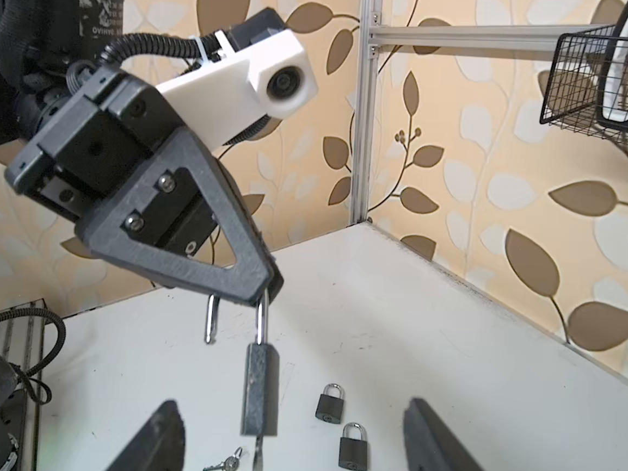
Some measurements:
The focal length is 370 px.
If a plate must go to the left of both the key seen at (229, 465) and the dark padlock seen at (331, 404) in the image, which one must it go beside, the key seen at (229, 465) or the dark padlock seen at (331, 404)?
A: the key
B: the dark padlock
A: the key
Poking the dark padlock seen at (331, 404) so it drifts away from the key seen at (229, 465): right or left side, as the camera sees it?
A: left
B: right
A: left
